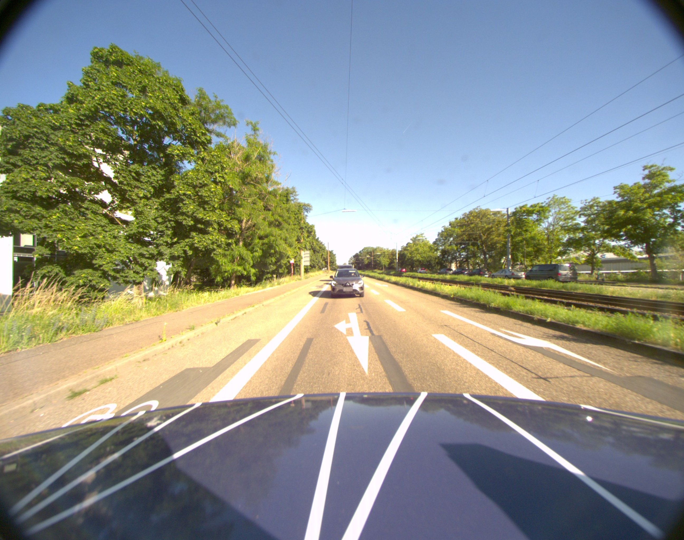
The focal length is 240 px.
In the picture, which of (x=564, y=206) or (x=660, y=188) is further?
(x=564, y=206)

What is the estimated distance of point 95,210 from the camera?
1018cm

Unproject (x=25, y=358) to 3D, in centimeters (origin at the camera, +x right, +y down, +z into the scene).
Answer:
(-625, 169, 472)

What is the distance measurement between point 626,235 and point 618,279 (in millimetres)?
4654

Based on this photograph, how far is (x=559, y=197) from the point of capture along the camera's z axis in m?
35.4

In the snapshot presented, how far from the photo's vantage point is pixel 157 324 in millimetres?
7568

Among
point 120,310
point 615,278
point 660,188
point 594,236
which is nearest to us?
point 120,310

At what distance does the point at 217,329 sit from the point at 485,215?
155 ft

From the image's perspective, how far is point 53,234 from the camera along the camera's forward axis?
8582mm

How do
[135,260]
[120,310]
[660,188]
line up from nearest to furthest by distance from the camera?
[120,310], [135,260], [660,188]

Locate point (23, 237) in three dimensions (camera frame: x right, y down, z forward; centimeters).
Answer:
(-1107, -122, 832)

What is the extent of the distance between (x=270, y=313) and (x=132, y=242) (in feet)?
27.3

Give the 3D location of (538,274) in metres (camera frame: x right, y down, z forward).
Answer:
(20.50, 0.22, 25.22)

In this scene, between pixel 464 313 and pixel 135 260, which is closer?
pixel 464 313

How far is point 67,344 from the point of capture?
5.57m

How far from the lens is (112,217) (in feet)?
42.4

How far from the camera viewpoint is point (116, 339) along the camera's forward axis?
5.90 metres

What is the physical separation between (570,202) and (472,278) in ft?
78.2

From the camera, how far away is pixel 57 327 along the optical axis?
5285 mm

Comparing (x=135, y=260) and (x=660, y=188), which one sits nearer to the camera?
(x=135, y=260)

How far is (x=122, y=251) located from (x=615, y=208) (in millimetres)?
37275

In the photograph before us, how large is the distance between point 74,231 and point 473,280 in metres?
27.8

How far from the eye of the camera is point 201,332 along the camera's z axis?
6.33 m
